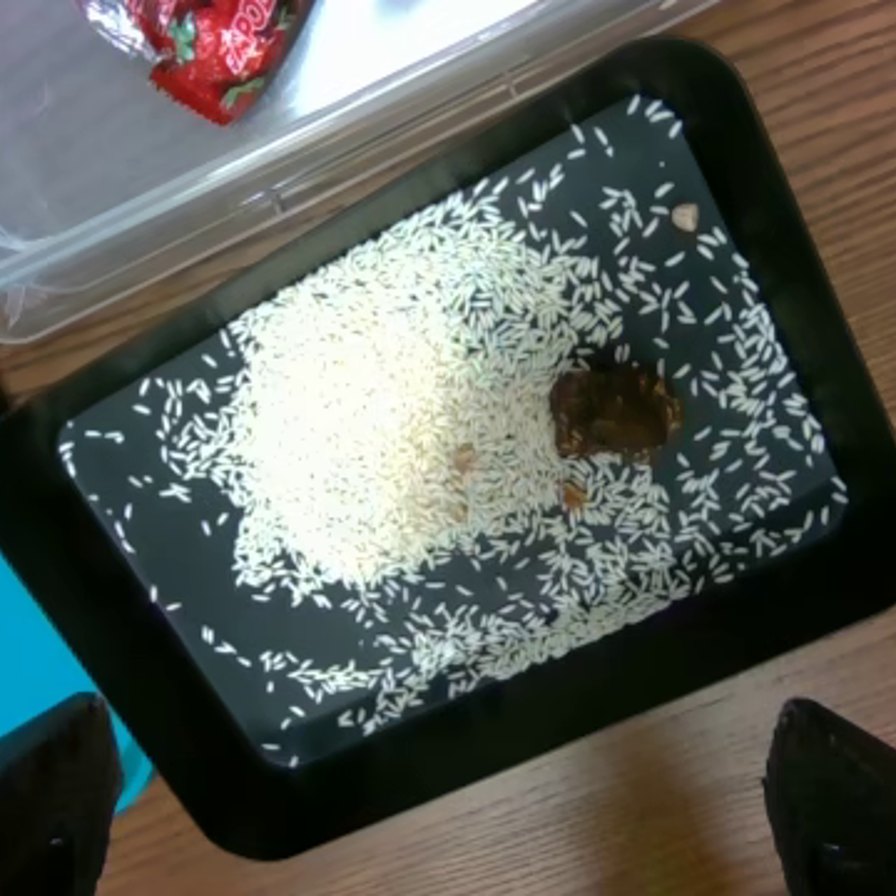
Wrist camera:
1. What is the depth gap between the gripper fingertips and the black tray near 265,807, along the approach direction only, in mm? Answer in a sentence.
Along the tool axis, the black tray near 265,807 sits beyond the tool tip by 157mm.
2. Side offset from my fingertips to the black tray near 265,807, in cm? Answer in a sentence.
The lateral move that lines the hand up with the black tray near 265,807 is 6.9cm to the left.
